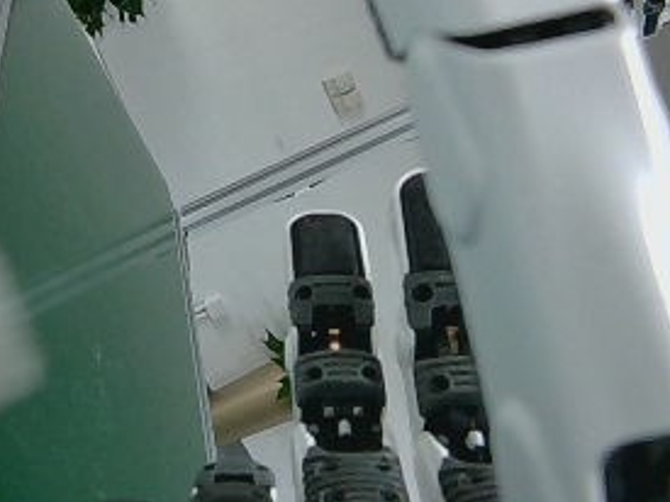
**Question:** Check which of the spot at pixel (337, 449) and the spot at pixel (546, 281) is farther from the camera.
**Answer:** spot at pixel (337, 449)

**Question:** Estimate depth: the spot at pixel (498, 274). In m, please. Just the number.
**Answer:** 0.097

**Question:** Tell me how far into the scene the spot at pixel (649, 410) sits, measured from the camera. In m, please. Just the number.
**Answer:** 0.089

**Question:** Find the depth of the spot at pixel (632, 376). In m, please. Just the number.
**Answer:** 0.090

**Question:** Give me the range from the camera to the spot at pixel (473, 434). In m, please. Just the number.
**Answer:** 0.202

